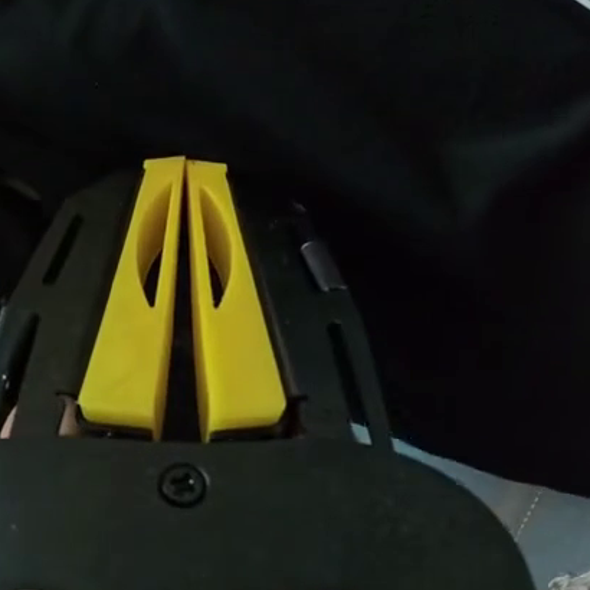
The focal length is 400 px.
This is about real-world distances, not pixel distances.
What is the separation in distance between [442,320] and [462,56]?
106mm

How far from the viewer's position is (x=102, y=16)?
14.0cm

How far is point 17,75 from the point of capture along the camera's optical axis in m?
0.145

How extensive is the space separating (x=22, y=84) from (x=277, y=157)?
5.29 inches

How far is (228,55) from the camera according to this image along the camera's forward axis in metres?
0.142

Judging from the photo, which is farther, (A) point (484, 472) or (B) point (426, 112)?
(A) point (484, 472)

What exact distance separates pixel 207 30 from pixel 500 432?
0.715 feet

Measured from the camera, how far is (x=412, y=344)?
16.4 centimetres

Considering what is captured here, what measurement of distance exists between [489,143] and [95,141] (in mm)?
172

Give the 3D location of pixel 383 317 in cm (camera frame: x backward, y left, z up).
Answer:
(-16.3, -3.5, -1.0)

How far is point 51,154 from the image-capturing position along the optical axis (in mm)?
157

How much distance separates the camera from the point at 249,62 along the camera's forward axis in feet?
0.469

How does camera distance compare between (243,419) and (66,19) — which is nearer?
(243,419)

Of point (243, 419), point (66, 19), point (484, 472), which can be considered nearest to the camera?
point (243, 419)

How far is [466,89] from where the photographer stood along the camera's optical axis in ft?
0.484

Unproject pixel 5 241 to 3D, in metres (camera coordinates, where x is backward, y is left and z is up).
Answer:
(-0.162, 0.140, 0.019)

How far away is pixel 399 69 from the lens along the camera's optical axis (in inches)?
5.77

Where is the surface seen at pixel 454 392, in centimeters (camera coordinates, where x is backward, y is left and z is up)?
(-16.8, -6.7, -4.2)

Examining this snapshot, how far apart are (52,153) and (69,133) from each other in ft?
0.046

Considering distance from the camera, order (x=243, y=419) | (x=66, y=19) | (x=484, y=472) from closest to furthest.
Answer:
(x=243, y=419)
(x=66, y=19)
(x=484, y=472)

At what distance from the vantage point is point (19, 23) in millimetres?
138

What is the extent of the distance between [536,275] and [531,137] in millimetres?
56
